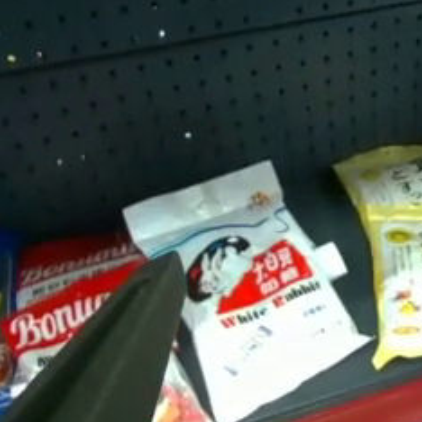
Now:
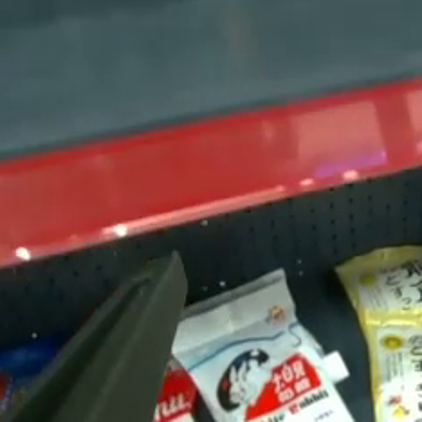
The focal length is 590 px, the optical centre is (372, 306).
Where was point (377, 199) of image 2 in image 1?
[383, 77]
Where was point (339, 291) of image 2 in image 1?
[338, 189]
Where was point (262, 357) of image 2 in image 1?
[241, 245]
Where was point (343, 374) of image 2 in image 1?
[340, 270]
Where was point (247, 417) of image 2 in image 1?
[221, 309]
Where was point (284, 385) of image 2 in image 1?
[267, 275]
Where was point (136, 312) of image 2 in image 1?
on the gripper
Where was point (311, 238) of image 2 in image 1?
[304, 125]
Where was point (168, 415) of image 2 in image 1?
hidden
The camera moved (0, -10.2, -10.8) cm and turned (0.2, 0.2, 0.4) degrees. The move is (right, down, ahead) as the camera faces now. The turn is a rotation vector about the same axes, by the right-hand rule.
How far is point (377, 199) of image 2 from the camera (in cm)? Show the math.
Match in image 1: (383, 77)
Lens distortion: small
Without the rotation = (383, 77) rotated by (-0.2, -0.2, -0.4) degrees = (379, 79)
Parallax in y = 79 - 199 = -120 px
Pixels from centre = 79 - 306 = -227 px
Depth = (focal length × move down - pixels from centre × move ahead) / parallax = (590 × (-10.2) - (-227) × (-10.8)) / (-120) = (-6018 - 2451.6) / (-120) = -8469.6 / (-120) = 70.6 cm
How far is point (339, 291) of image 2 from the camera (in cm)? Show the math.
Match in image 1: (338, 189)
Lens distortion: small
Without the rotation = (338, 189) rotated by (-0.2, -0.2, -0.4) degrees = (335, 191)
Parallax in y = 191 - 291 = -100 px
Pixels from centre = 191 - 306 = -115 px
Depth = (focal length × move down - pixels from centre × move ahead) / parallax = (590 × (-10.2) - (-115) × (-10.8)) / (-100) = (-6018 - 1242) / (-100) = -7260 / (-100) = 72.6 cm
